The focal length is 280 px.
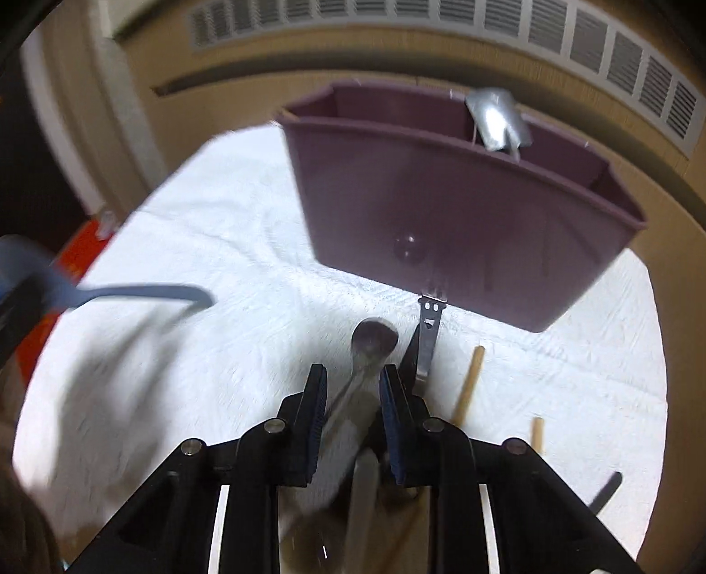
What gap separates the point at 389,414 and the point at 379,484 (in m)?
0.059

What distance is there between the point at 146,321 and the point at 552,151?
30.8 centimetres

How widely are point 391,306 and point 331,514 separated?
0.127 m

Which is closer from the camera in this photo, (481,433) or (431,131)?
(481,433)

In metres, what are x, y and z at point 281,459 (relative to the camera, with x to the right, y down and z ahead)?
(-0.020, 0.047, 0.065)

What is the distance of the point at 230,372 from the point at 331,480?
8.6cm

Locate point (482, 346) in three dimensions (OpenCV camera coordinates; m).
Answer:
(0.079, 0.035, 0.155)

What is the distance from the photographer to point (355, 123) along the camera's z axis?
0.334ft

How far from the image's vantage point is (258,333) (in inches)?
6.50

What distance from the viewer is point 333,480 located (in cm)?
11.6

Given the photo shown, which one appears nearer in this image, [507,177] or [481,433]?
[507,177]

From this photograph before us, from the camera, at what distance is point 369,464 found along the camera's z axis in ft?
0.384

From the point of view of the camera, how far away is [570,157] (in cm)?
12.1

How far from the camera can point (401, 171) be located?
11.0 centimetres

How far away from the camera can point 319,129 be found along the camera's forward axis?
4.22 inches

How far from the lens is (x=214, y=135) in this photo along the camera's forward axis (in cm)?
35.3

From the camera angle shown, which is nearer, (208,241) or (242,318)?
(242,318)

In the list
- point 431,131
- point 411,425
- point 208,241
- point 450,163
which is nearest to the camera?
point 411,425

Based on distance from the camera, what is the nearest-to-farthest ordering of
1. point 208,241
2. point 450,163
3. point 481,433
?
point 450,163, point 481,433, point 208,241

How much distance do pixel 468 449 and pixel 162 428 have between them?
0.171 metres

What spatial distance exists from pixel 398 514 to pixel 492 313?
0.130m

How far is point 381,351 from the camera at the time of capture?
6.14 inches

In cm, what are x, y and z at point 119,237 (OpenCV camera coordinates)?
(-26.9, -6.1, 23.4)
